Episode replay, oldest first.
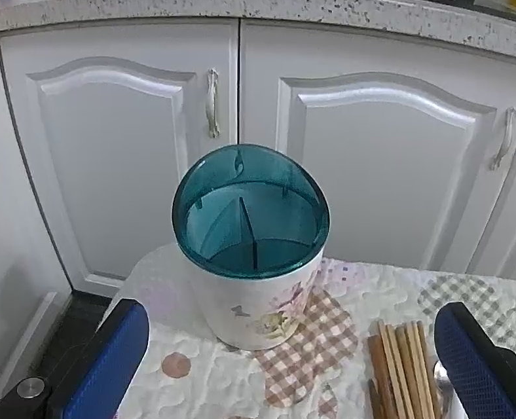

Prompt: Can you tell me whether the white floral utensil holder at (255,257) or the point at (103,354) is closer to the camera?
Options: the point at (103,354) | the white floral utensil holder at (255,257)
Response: the point at (103,354)

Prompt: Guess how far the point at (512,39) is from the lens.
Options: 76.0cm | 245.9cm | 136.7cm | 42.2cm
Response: 42.2cm

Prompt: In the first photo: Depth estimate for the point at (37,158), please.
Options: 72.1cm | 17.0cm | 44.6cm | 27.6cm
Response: 72.1cm

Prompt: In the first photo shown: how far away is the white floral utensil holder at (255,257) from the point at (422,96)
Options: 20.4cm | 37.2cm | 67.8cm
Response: 37.2cm

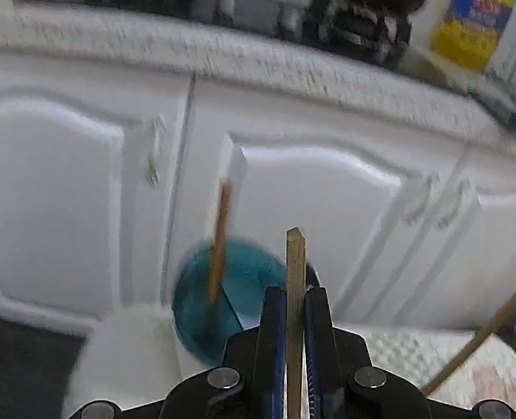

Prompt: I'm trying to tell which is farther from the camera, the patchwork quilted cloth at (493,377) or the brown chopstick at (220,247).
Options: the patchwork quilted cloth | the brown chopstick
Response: the patchwork quilted cloth

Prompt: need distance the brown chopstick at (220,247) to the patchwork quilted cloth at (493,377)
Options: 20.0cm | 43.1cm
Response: 43.1cm

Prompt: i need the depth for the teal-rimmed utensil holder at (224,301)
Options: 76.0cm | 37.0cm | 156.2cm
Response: 37.0cm

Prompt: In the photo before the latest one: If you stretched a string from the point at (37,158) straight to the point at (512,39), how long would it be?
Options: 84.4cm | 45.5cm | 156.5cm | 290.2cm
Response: 84.4cm

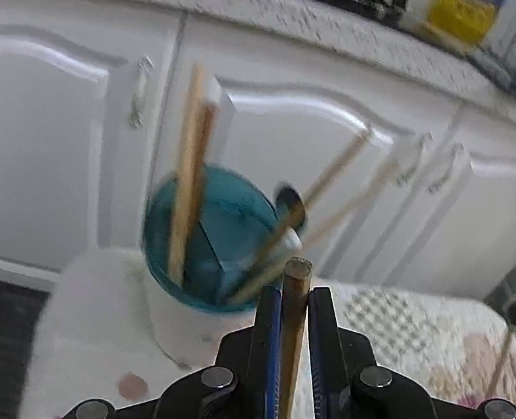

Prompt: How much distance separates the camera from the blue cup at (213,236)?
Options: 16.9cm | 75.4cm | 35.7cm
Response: 35.7cm

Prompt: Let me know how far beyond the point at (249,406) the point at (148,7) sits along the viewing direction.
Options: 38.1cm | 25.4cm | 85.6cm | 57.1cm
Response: 38.1cm

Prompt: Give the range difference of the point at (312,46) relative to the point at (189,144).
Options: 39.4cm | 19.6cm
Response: 19.6cm

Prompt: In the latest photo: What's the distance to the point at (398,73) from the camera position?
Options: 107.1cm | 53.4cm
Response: 53.4cm

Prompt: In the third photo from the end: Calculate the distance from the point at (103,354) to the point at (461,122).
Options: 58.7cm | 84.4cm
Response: 58.7cm

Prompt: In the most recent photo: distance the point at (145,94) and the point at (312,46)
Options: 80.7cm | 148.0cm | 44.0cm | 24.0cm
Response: 24.0cm

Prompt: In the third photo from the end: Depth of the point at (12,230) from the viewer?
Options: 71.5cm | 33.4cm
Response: 71.5cm

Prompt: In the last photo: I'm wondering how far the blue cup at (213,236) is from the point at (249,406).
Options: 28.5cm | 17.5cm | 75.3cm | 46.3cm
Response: 28.5cm

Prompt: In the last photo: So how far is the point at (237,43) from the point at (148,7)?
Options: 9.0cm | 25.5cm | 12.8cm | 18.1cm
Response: 12.8cm

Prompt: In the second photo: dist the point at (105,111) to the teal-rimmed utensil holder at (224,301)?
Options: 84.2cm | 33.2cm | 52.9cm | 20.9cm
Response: 33.2cm

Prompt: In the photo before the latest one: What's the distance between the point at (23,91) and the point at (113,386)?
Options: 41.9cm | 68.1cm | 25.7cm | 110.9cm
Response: 41.9cm

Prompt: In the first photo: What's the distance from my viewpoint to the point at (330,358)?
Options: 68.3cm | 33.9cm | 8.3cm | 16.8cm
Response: 33.9cm

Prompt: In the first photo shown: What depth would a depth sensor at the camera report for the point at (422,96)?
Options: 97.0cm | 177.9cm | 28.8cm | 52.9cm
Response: 52.9cm

